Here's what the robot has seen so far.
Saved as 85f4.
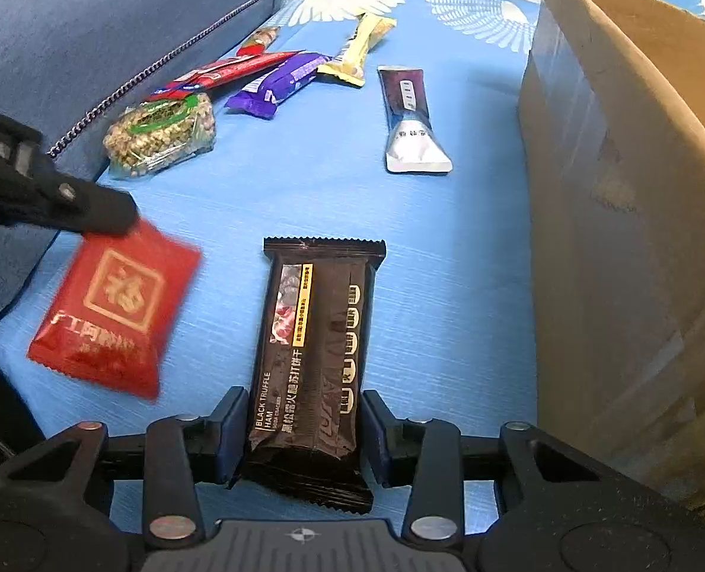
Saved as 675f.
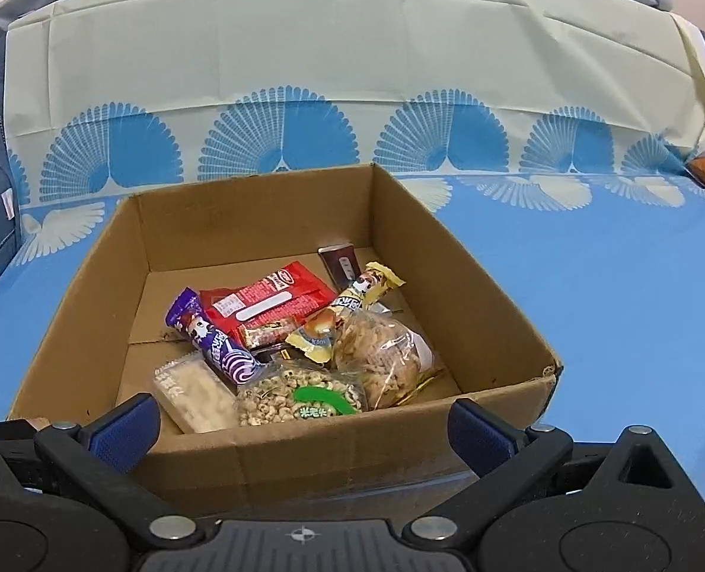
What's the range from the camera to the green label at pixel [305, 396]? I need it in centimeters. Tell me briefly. Approximately 25.0 cm.
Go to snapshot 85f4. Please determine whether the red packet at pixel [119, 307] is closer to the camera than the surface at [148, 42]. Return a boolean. True
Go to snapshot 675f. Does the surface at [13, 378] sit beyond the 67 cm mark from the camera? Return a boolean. False
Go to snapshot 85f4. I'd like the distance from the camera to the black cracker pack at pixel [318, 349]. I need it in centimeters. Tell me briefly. Close to 15.1 cm.
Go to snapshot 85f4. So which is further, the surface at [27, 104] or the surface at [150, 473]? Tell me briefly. the surface at [27, 104]
